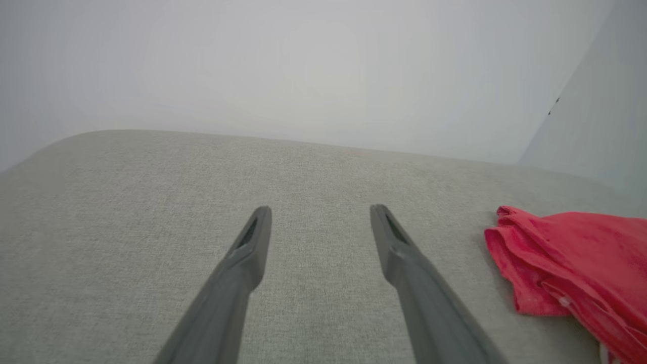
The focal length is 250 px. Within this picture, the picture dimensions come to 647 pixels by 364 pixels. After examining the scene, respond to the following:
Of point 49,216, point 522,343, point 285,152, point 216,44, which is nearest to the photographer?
point 522,343

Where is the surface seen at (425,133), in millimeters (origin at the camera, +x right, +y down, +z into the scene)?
(265, -99, 629)

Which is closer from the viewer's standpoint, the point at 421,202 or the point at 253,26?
the point at 421,202

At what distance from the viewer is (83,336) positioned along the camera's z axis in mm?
149

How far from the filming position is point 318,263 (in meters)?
0.212

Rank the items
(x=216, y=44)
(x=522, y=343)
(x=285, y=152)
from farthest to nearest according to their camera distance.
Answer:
(x=216, y=44), (x=285, y=152), (x=522, y=343)

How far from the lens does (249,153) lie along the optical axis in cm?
36.9

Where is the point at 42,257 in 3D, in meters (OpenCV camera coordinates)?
(-0.227, 0.069, 0.191)

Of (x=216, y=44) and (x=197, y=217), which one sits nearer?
(x=197, y=217)

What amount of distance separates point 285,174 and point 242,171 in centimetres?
5.5

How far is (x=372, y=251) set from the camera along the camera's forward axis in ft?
0.755

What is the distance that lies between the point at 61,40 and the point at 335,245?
632 mm

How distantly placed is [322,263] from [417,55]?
0.493 m

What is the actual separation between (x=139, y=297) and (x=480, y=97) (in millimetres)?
712

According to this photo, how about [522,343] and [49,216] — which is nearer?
[522,343]

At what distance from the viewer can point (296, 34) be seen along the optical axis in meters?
0.481

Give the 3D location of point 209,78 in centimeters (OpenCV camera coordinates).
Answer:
(-22.9, -19.4, 50.8)

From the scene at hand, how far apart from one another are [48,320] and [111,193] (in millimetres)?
140

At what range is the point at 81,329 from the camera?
152 millimetres

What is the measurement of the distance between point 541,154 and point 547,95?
179mm

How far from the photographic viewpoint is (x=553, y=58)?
55.1cm

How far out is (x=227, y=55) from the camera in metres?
0.489

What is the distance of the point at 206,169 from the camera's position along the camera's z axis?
31.7 centimetres
